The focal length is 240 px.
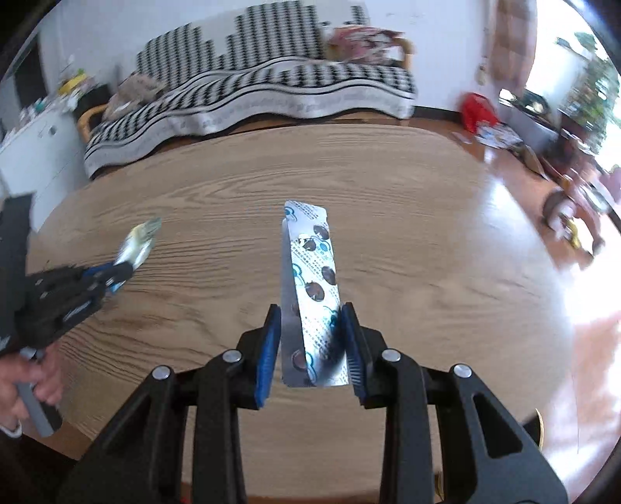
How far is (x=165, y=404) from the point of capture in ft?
0.164

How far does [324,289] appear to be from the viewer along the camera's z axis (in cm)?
13.2

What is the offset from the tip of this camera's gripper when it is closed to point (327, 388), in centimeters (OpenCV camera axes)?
(1.0, 6.2, 2.5)

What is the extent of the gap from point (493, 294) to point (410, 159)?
24.3 centimetres

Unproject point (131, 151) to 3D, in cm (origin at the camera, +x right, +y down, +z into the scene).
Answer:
(-84.6, -47.9, 79.9)

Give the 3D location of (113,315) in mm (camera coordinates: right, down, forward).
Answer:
(-228, 70, 195)

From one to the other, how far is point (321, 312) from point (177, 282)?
17.5cm

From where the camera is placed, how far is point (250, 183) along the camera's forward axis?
0.314m

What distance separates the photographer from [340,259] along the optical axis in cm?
22.6

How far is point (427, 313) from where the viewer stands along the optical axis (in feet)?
0.605

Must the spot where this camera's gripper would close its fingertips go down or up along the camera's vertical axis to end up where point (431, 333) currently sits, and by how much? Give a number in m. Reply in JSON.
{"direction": "down", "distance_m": 0.030}

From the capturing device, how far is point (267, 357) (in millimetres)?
80

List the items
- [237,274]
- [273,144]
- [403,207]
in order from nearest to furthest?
[237,274] < [403,207] < [273,144]

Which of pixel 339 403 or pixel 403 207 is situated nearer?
pixel 339 403

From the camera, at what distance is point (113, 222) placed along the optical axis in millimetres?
300

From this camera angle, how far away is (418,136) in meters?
0.393

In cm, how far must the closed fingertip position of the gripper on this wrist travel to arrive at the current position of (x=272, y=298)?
8.3

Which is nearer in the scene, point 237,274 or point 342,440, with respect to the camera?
point 342,440

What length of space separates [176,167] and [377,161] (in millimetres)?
359

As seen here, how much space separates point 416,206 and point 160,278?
1.018ft

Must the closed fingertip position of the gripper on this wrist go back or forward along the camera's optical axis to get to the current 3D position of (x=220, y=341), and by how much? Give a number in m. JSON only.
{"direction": "forward", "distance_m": 0.051}

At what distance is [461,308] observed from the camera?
0.183 m

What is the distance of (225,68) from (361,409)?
154.1 centimetres

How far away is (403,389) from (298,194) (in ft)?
0.863

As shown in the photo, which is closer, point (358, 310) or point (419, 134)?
point (358, 310)

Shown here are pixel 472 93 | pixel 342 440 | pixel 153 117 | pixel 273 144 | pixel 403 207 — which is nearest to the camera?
pixel 342 440

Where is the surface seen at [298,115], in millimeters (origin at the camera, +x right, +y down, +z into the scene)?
(-54, -556, 843)
